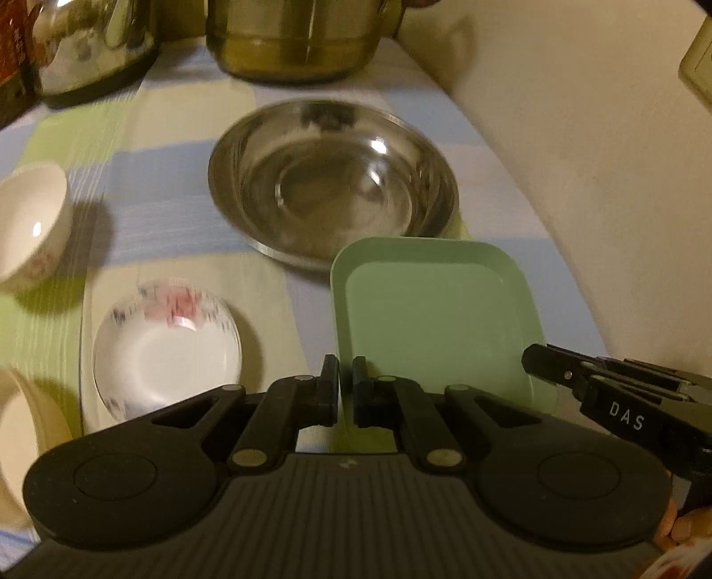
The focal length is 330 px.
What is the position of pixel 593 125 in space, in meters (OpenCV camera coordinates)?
(0.251, -0.160, 0.240)

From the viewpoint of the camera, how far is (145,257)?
22.6 centimetres

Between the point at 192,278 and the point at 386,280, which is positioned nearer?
the point at 386,280

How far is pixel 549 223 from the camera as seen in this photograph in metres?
0.331

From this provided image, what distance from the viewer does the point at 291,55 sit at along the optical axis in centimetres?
32.8

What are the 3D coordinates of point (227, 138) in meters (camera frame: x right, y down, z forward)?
(-0.106, -0.127, 0.260)

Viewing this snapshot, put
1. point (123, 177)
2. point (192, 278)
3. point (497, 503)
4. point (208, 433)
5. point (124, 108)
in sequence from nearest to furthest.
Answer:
point (497, 503)
point (208, 433)
point (192, 278)
point (123, 177)
point (124, 108)

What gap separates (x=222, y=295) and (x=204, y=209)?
86 mm

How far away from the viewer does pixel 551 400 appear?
171mm

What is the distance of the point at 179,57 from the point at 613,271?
0.657 metres

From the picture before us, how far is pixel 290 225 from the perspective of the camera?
0.260 meters

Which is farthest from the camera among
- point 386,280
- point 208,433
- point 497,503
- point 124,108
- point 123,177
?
point 124,108

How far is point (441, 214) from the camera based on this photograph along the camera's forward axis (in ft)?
0.850

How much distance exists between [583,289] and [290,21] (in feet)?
1.455

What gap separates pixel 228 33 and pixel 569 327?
1.660 feet

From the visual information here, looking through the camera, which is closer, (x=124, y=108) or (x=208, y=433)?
(x=208, y=433)

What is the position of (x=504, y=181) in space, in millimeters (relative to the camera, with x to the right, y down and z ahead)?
(190, -122, 356)

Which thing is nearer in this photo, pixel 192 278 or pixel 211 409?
pixel 211 409

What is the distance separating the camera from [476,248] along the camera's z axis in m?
0.211

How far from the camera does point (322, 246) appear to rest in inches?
10.02

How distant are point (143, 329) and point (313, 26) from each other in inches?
14.07

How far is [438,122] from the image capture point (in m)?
0.391

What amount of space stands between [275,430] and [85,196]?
320mm
